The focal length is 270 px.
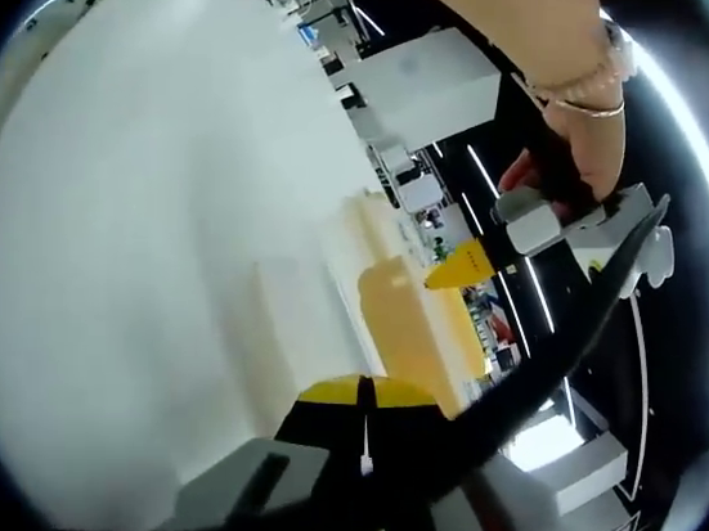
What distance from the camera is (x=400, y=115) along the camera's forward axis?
2.642 metres

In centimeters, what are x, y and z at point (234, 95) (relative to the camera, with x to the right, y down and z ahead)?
(-11.5, -15.8, 20.1)

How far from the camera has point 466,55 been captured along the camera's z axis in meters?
2.338

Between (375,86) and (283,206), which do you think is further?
(375,86)

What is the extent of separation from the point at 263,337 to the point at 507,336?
6.119m

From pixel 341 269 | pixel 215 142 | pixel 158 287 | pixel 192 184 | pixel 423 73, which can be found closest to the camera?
pixel 158 287

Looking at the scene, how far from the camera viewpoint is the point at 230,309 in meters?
0.121

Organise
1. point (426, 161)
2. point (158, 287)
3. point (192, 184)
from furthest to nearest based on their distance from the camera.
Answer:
point (426, 161) > point (192, 184) > point (158, 287)

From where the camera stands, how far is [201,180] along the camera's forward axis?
0.432 feet

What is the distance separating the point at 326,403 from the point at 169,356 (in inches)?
2.35

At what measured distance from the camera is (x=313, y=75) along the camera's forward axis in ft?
2.603

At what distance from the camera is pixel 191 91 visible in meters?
0.138

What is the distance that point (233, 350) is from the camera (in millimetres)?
111

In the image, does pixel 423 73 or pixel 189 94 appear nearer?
pixel 189 94

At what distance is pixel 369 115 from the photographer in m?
2.662

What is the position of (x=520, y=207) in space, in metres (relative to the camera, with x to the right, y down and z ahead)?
(0.123, -0.043, 0.172)

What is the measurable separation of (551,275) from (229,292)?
15.179 ft

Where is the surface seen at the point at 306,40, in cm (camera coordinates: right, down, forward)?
(-28.8, -125.9, 112.1)

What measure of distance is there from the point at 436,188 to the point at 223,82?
2.569 metres

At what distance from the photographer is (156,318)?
8.0 cm

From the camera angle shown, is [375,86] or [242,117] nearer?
[242,117]

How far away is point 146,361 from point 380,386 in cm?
8.7

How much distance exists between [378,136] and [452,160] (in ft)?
8.368
